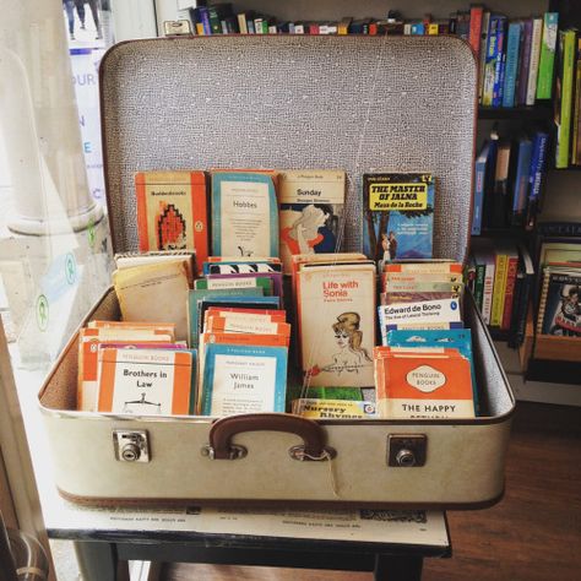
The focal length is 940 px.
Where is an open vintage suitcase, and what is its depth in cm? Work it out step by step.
Location: (286, 131)
Endpoints: (271, 503), (300, 39)
Size in the image = sqrt((300 - 271)**2 + (503 - 39)**2) = 465 px
Real size ~ 58.8 cm
Distance from the camera = focal length * real size / size in the image = 940 * 58.8 / 465 = 118.9 cm
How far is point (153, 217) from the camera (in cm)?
123.0
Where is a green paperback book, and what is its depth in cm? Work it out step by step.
Location: (564, 96)
Endpoints: (562, 167), (569, 30)
Size in the image = sqrt((569 - 562)**2 + (167 - 30)**2) = 137 px
Real size ~ 25.6 cm
Distance from the camera = focal length * real size / size in the image = 940 * 25.6 / 137 = 175.6 cm
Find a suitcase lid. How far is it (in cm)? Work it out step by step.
Location: (296, 115)
Endpoints: (101, 104), (472, 123)
Size in the image = sqrt((472 - 101)**2 + (123 - 104)**2) = 371 px
Real size ~ 48.0 cm
Distance from the camera = focal length * real size / size in the image = 940 * 48.0 / 371 = 121.6 cm
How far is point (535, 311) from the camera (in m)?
1.925
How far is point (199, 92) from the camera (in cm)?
121.7
